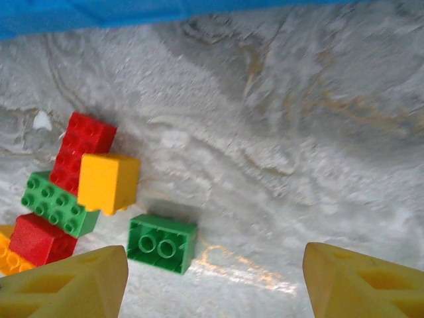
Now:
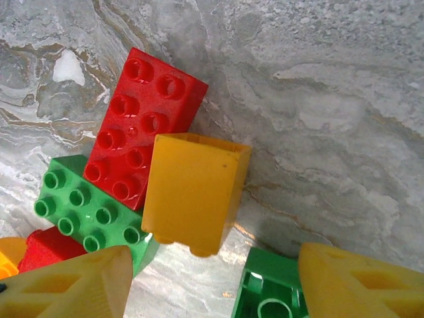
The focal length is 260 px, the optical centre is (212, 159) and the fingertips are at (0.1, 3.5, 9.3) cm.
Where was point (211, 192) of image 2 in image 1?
[108, 179]
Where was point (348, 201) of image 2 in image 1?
[188, 184]
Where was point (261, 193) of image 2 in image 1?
[147, 184]
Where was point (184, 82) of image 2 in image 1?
[100, 127]
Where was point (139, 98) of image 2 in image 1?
[77, 136]
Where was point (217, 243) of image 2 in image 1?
[113, 205]
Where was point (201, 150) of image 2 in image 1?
[103, 159]
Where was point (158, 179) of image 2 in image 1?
[84, 176]
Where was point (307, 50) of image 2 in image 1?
[162, 108]
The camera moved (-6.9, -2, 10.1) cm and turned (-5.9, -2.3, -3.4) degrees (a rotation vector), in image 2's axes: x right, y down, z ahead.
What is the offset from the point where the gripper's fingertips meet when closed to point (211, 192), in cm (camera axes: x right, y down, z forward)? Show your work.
Same point in image 1: (108, 179)
Lens distortion: small
Corrected for the turn = (108, 179) rotated by (5.9, 2.3, 3.4) degrees = (120, 146)
Shift in x = 120 − 211 = -91 px
Pixels from centre = 120 − 212 = -92 px
Depth = (focal length × move right − pixels from centre × move ahead) ÷ shift = (260 × (-6.9) − (-92) × 10.1) ÷ (-91) = (-1794 − (-929.2)) ÷ (-91) = -864.8 ÷ (-91) = 9.5 cm
Right of the camera = (x − centre x) × depth ÷ focal length = (211 − 212) × 9.5 ÷ 260 = 0.0 cm
Down from the camera = (y − centre y) × depth ÷ focal length = (192 − 159) × 9.5 ÷ 260 = 1.2 cm
Offset = (right, down, depth) − fingertips = (0.0, 1.2, 9.5) − (0.1, 3.5, 9.3) = (-0.1, -2.3, 0.2) cm
Between the fingers? no
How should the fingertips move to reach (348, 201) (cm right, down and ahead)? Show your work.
Same point in image 1: (188, 184)
Lens distortion: small
Corrected for the turn = (188, 184) rotated by (5.9, 2.3, 3.4) degrees = (198, 156)
Shift in x = 198 − 348 = -150 px
Pixels from centre = 198 − 212 = -14 px
Depth = (focal length × move right − pixels from centre × move ahead) ÷ shift = (260 × (-6.9) − (-14) × 10.1) ÷ (-150) = (-1794 − (-141.4)) ÷ (-150) = -1652.6 ÷ (-150) = 11.0 cm
Right of the camera = (x − centre x) × depth ÷ focal length = (348 − 212) × 11.0 ÷ 260 = 5.8 cm
Down from the camera = (y − centre y) × depth ÷ focal length = (201 − 159) × 11.0 ÷ 260 = 1.8 cm
Offset = (right, down, depth) − fingertips = (5.8, 1.8, 11.0) − (0.1, 3.5, 9.3) = (5.7, -1.7, 1.7) cm
Between the fingers? no
